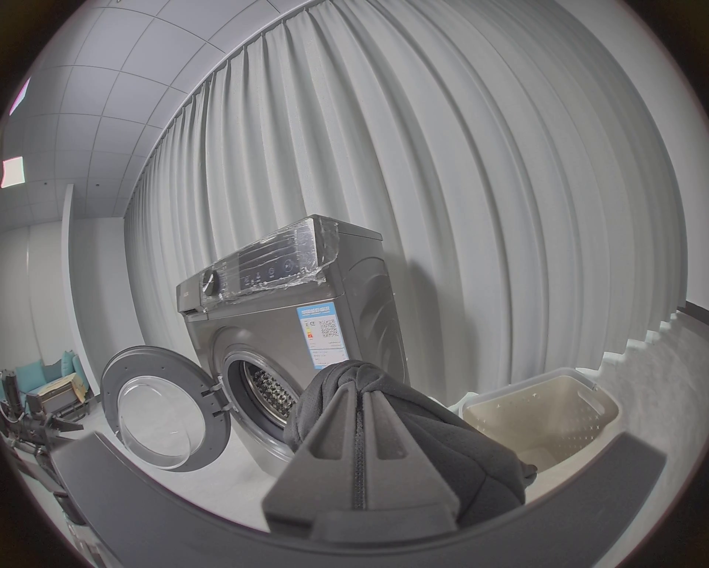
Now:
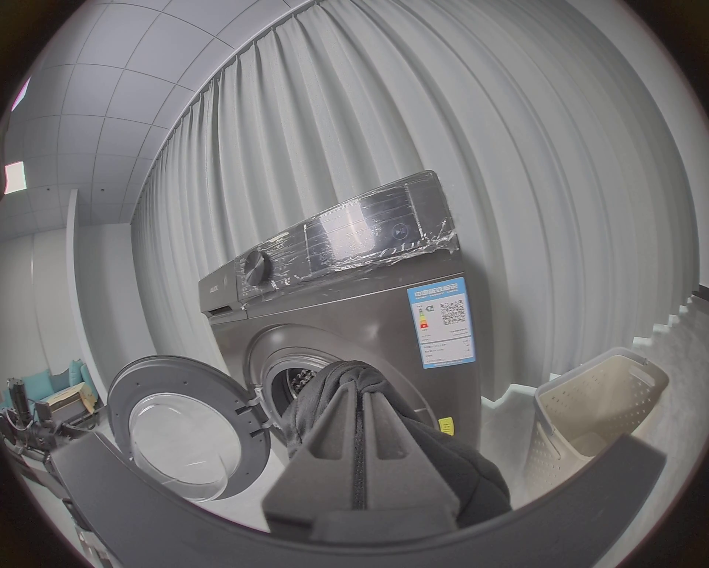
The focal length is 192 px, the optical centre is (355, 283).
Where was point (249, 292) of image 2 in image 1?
[207, 300]
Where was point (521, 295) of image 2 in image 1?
[475, 306]
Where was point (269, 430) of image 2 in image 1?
[229, 413]
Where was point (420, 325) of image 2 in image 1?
[307, 335]
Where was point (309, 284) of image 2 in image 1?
[241, 298]
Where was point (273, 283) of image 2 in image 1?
[220, 295]
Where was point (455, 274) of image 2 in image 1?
[328, 299]
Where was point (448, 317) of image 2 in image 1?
[325, 331]
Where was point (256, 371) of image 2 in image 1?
[219, 362]
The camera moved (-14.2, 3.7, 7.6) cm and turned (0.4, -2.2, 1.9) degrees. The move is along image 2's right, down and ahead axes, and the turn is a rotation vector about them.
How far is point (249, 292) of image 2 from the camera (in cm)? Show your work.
Match in image 1: (207, 300)
Lens distortion: too large to triangulate
Estimated depth: about 32.2 cm
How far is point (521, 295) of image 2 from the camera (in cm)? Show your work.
Match in image 1: (475, 306)
Lens distortion: too large to triangulate
Estimated depth: about 63.1 cm
